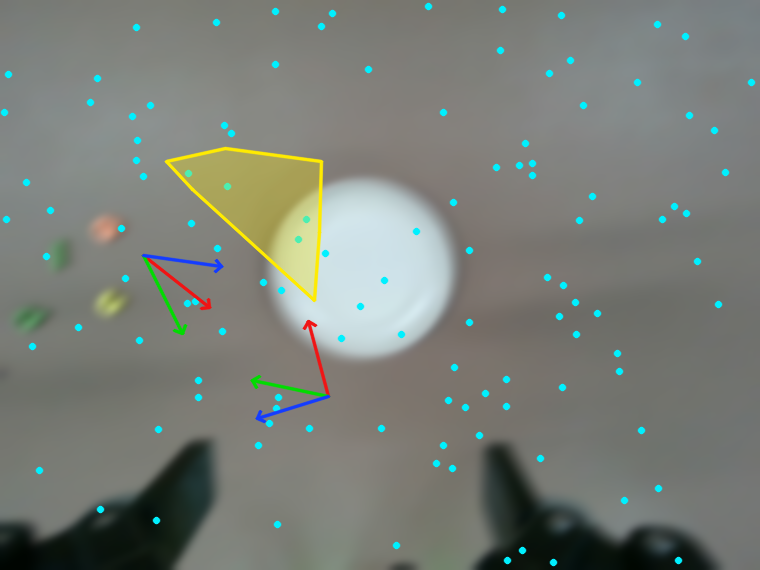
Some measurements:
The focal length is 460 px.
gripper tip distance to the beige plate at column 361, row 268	366 millimetres
